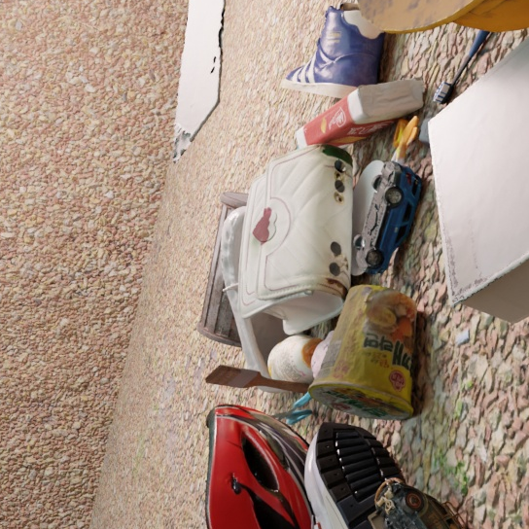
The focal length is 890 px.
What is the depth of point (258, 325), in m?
1.102
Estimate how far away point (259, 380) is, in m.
1.024
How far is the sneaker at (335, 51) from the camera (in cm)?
115.9
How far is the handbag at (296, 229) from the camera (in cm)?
105.6
